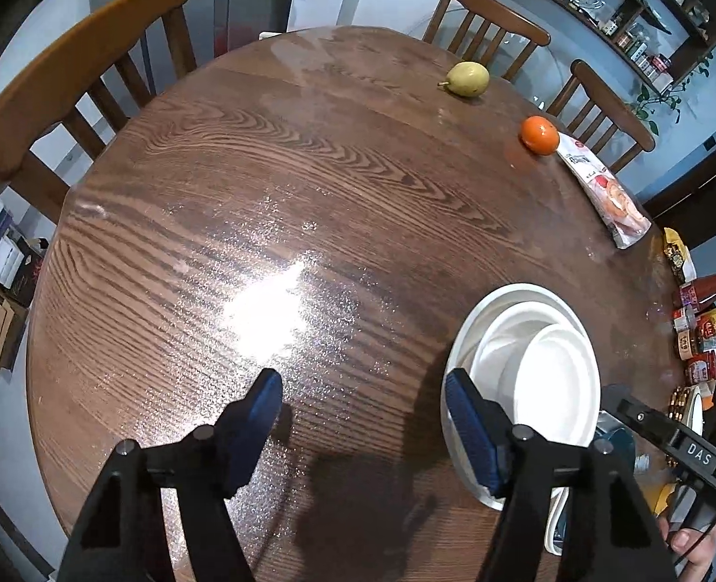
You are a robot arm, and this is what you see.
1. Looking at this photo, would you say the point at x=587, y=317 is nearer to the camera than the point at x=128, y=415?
No.
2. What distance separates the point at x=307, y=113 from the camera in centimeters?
Roughly 25.2cm.
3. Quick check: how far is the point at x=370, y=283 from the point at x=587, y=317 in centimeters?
Roughly 25.5cm.
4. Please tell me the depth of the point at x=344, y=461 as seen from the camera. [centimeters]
Roughly 15.9cm.
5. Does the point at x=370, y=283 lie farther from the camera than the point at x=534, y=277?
No.
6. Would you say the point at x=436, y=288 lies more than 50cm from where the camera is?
No.
